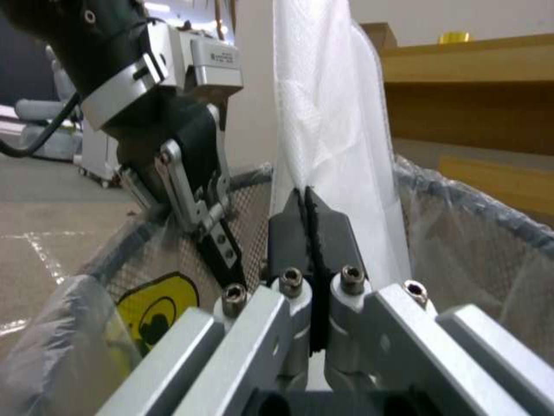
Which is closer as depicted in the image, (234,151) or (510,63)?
(510,63)

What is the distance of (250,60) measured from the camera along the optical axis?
2192mm

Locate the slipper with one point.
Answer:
[329,115]

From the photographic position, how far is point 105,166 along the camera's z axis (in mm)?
2258

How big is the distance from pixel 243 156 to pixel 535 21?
68.48 inches

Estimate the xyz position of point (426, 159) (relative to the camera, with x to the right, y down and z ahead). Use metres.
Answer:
(0.749, -0.184, 1.415)

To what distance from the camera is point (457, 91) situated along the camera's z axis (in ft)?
3.678

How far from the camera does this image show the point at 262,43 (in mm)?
2115

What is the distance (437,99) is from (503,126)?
0.268 m

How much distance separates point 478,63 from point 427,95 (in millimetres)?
319

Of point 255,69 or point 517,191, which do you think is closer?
point 517,191

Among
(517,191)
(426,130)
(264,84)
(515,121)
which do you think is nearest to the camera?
(517,191)

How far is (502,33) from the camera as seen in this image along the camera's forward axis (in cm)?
122.6

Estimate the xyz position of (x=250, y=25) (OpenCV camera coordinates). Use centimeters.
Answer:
(-21.8, -107.2, 219.9)

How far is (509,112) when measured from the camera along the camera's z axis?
44.22 inches

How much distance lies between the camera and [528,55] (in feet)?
2.790

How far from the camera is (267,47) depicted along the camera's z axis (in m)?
2.069

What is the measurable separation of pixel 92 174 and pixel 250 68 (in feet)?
5.122
